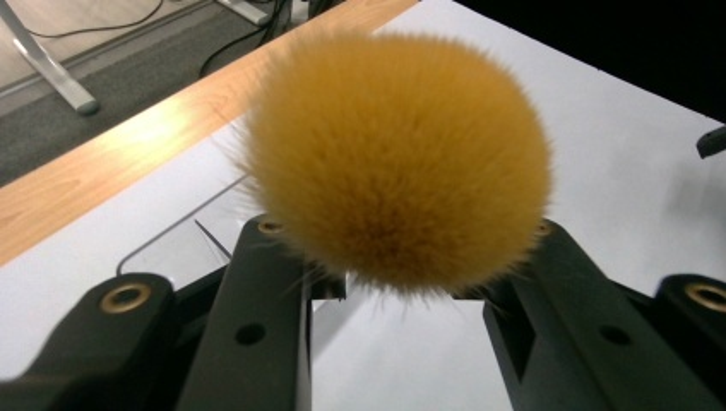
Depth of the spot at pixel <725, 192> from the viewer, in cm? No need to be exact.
37cm
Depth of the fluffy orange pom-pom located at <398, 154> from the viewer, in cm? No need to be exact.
5cm
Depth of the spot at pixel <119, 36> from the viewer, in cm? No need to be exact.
149cm
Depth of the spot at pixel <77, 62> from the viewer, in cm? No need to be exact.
139cm
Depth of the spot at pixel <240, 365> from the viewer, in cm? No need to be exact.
5cm
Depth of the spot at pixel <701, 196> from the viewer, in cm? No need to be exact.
36cm
